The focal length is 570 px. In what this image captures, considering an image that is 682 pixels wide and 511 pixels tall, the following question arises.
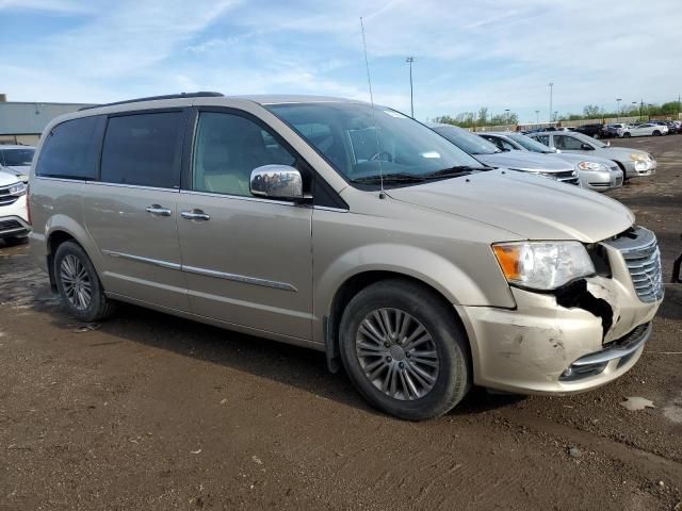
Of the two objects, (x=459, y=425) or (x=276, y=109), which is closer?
(x=459, y=425)

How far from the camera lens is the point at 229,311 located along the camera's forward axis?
13.1 ft

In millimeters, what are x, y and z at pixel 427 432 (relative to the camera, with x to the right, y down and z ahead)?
(476, 972, 3133)

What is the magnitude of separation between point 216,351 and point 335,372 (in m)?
1.30

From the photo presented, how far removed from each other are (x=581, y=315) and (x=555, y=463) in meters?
0.74

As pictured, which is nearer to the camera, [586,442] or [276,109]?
[586,442]

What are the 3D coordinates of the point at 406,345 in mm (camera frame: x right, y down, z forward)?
(365, 501, 3182)

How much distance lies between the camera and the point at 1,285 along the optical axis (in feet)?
22.7

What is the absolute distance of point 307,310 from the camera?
3543mm

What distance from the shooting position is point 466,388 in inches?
121

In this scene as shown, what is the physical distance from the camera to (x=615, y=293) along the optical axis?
2912mm

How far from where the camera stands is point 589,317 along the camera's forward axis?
283 centimetres

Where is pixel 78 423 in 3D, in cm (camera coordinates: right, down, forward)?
(-159, 101, 346)

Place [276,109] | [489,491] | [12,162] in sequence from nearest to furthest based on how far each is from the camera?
[489,491], [276,109], [12,162]

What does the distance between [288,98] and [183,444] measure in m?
2.45

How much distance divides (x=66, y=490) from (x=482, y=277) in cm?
230

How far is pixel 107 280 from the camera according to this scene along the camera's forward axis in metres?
4.90

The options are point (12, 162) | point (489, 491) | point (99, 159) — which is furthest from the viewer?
point (12, 162)

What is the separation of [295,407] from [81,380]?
1659mm

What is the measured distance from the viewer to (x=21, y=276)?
7.41m

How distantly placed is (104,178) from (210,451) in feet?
8.86

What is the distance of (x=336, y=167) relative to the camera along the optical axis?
3471mm

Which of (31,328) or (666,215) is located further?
(666,215)
